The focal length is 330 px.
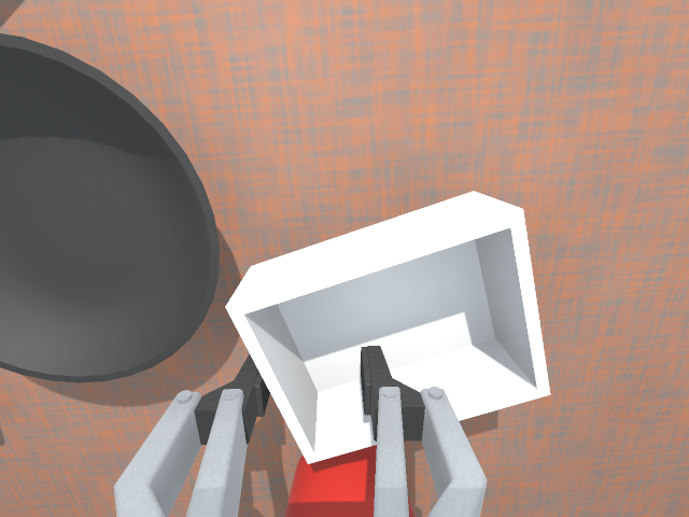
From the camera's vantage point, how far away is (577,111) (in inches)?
4.79

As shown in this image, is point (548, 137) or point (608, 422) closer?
point (548, 137)

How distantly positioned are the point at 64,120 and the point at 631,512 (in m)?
0.35

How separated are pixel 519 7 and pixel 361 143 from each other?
68 mm

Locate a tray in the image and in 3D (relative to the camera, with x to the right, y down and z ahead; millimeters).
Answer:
[404, 309], at (26, 22, 144)

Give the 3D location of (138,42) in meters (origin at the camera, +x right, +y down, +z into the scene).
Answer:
(-0.068, -0.071, 0.109)

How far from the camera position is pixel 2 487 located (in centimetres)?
17.4

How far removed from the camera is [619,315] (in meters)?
0.15

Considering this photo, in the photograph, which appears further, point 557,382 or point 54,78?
point 557,382

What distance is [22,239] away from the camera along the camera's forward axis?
0.412 feet

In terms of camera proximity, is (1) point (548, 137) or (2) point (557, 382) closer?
(1) point (548, 137)

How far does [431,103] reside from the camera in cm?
11.9

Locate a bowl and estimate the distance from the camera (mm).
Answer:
[94, 224], 125 mm

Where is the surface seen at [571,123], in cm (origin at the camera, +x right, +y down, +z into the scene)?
(8.5, -5.0, 12.3)

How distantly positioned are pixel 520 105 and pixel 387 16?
0.06 m

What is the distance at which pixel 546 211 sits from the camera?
0.13 meters

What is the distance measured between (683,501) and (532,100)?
259mm

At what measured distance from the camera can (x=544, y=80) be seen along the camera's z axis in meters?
0.12

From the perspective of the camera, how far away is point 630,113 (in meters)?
0.12
